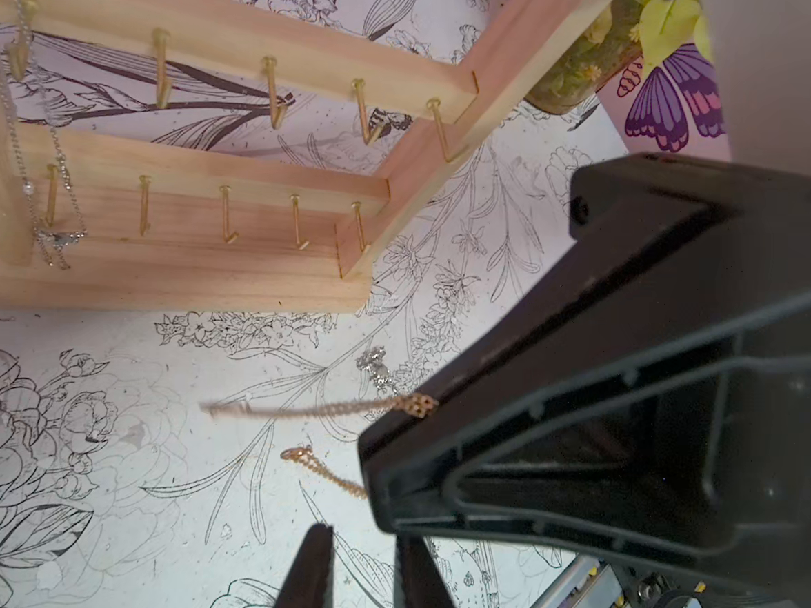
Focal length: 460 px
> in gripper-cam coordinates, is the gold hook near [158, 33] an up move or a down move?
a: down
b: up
b
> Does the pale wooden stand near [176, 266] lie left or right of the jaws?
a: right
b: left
b
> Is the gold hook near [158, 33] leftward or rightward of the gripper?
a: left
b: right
a
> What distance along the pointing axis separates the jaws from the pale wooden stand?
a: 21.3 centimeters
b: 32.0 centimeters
a
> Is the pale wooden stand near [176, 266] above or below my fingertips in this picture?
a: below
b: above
b
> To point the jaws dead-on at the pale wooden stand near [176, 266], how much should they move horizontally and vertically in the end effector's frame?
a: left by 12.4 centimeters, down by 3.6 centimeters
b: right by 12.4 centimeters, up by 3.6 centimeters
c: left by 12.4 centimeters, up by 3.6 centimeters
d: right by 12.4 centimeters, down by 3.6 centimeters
a
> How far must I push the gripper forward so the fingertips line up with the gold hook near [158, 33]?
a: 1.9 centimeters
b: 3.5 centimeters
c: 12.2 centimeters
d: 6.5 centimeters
c
